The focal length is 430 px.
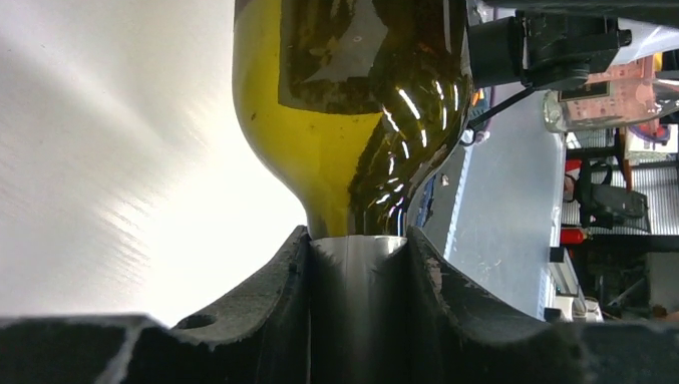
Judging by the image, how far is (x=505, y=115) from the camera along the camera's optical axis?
0.580 metres

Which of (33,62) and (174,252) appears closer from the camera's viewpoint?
(33,62)

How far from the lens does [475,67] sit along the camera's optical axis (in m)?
0.409

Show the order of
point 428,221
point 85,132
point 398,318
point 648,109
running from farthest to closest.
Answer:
point 648,109, point 428,221, point 85,132, point 398,318

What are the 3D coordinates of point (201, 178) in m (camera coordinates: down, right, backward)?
(-0.006, -0.064, -0.205)

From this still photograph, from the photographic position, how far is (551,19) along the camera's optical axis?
1.135 ft

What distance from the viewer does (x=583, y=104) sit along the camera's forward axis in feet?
2.464

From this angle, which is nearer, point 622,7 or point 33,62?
point 622,7

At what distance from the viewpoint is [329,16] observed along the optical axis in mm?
105

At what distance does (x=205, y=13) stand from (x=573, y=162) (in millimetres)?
4242

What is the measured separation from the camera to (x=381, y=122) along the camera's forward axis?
0.106 meters

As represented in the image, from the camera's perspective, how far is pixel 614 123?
0.748 metres

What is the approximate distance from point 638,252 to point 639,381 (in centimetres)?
466.0

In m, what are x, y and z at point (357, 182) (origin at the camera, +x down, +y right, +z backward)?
(-0.002, 0.005, -0.113)

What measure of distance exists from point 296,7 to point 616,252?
4.622 metres

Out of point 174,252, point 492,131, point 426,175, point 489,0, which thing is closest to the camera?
point 426,175

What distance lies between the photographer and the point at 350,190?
114 mm

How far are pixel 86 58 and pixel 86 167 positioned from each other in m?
0.041

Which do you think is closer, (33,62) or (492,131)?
(33,62)

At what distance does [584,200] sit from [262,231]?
4.179 m

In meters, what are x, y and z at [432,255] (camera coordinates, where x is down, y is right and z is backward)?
(0.016, 0.024, -0.110)

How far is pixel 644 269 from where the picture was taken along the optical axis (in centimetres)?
381.5

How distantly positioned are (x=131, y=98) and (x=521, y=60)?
337 mm
